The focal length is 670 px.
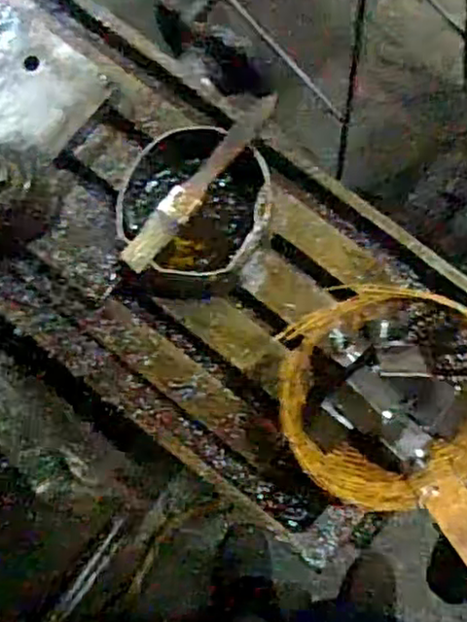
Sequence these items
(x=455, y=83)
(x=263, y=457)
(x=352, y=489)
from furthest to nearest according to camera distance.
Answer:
(x=455, y=83), (x=263, y=457), (x=352, y=489)

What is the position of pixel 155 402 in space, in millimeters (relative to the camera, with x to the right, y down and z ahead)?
(-58, 69, 495)

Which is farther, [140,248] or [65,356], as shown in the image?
[65,356]

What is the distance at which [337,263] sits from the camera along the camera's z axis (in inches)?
19.99

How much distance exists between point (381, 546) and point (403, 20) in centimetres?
139.1

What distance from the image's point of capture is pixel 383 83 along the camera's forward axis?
160.0cm

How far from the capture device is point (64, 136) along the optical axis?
51.2cm

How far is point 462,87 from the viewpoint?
1.481 m

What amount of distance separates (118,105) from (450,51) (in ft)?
3.798

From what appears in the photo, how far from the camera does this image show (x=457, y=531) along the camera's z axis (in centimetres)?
38.0

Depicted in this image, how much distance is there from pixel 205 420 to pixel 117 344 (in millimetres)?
87

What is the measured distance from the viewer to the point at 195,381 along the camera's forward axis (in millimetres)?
504

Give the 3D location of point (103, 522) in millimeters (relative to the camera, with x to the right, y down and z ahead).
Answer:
(-99, 161, 505)

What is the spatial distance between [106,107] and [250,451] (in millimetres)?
287

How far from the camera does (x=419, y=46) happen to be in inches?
59.70

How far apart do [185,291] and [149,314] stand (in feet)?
0.106

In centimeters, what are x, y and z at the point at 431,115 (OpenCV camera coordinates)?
(45.7, -45.0, 154.5)

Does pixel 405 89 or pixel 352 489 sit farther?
pixel 405 89

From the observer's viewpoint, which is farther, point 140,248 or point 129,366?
point 129,366

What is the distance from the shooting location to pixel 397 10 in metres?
1.537

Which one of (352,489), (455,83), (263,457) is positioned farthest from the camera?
(455,83)

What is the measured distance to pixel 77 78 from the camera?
0.529m
